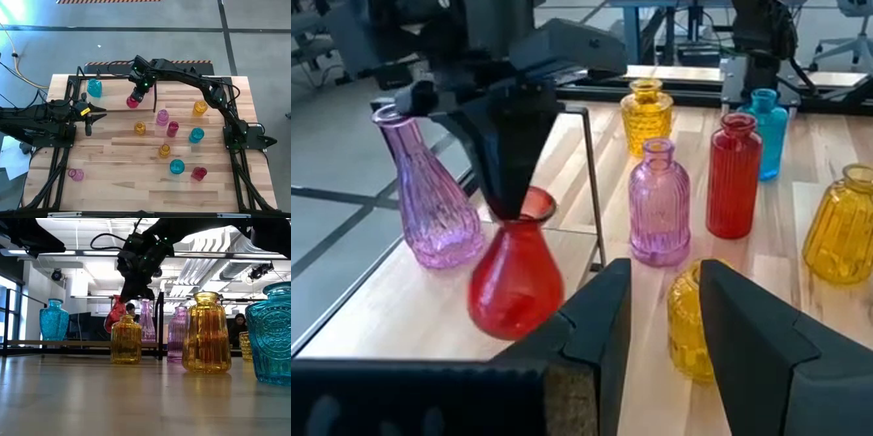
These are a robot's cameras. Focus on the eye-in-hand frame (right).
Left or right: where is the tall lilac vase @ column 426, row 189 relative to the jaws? Easy: left.
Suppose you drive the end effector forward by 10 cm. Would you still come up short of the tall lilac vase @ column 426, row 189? yep
